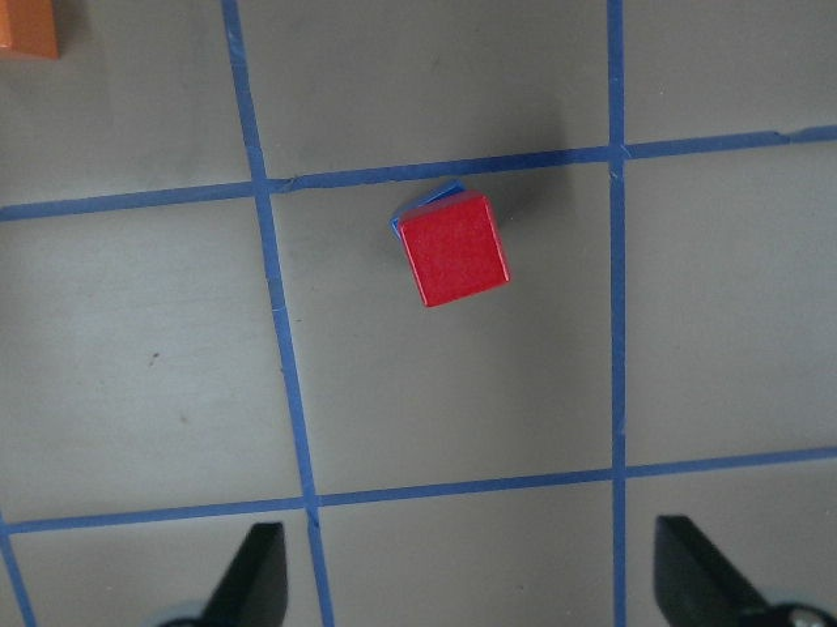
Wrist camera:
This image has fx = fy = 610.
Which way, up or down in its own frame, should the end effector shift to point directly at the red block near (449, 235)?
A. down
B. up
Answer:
B
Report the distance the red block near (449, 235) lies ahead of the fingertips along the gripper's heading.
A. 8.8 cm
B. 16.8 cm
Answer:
B
